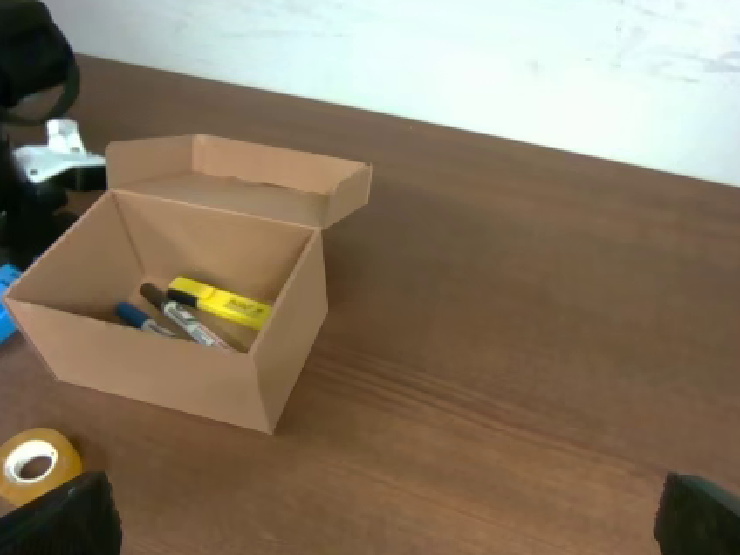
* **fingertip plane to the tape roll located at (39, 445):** 10 inches
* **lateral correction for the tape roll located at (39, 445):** left
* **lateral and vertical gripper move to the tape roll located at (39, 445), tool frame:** 10 inches left, then 8 inches down
